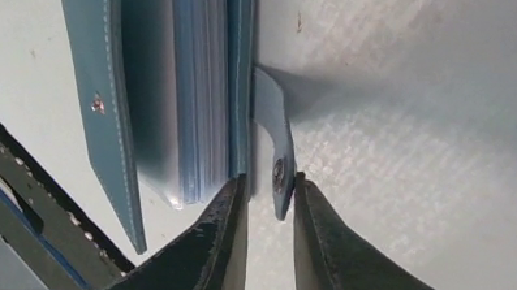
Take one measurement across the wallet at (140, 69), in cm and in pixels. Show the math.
Actual size ≈ 6.1 cm
Endpoints: (76, 81), (252, 49)
Apparent size = √((252 - 76)² + (81 - 49)²) = 179 px
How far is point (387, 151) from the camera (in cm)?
17.0
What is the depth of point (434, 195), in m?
0.166
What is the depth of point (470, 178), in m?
0.156
